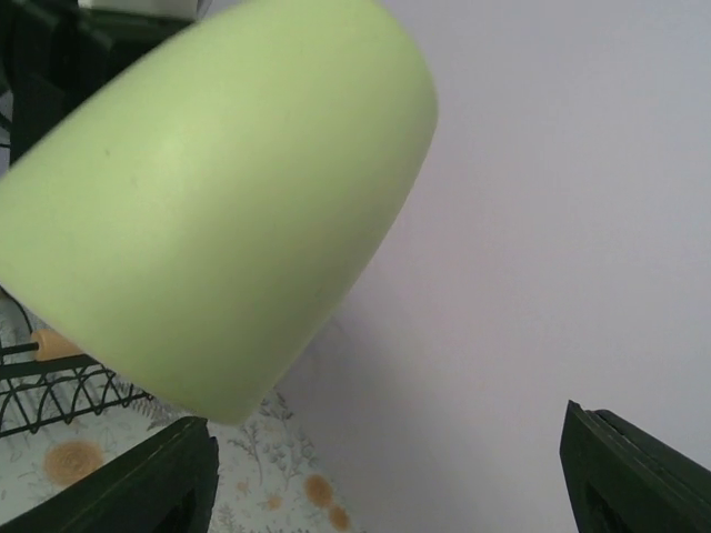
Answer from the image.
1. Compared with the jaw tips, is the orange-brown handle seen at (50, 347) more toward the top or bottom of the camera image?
The orange-brown handle seen at (50, 347) is nearer the top of the camera image than the jaw tips.
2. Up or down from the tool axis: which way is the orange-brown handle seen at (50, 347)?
In gripper coordinates, the vertical direction toward the orange-brown handle seen at (50, 347) is down.
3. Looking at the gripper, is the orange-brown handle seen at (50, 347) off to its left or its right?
left
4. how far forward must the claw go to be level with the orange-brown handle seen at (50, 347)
Around 15.1 cm to go.
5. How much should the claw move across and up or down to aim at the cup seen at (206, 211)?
Go 3.8 cm to the left and 4.2 cm up.
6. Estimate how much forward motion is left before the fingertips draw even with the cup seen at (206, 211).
1.6 cm ahead.
